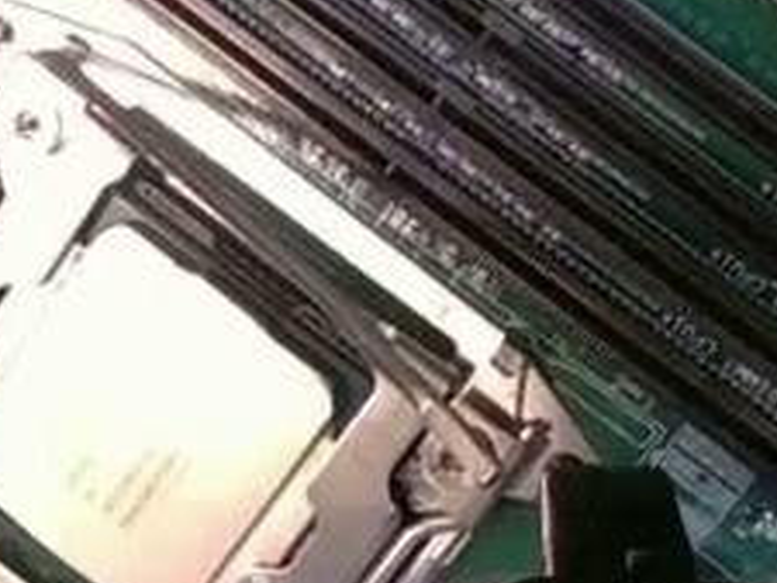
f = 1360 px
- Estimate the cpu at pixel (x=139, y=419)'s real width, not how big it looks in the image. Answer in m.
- About 0.038 m, judging by the image.
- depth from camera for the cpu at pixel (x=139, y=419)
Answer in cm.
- The cpu at pixel (x=139, y=419) sits about 17.4 cm away.
